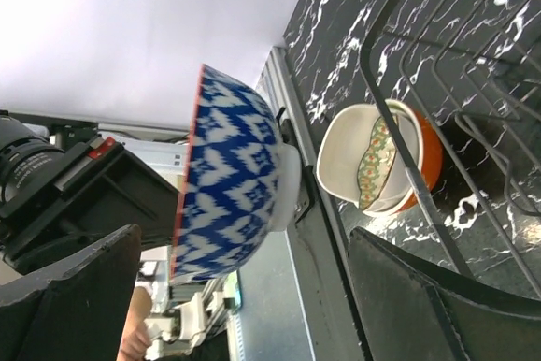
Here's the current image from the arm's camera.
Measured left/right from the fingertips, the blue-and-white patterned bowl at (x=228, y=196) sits 0.5cm to the left.
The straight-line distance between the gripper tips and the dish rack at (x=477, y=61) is 30.9cm.
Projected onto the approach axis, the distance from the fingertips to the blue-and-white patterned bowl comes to 1.0cm.
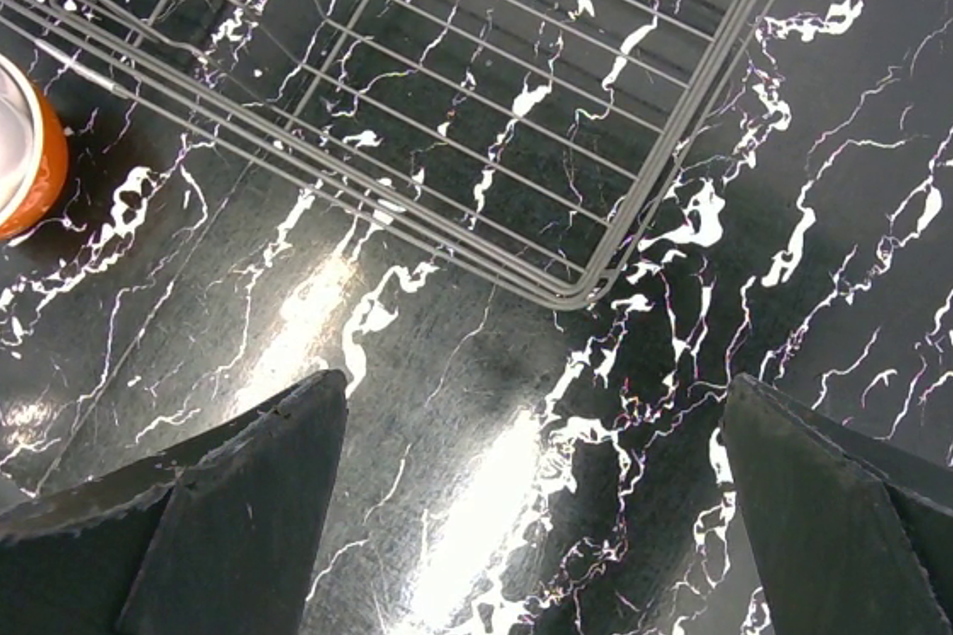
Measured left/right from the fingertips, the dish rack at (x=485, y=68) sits 2.7cm to the left.
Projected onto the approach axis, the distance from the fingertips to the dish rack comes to 28.6cm.
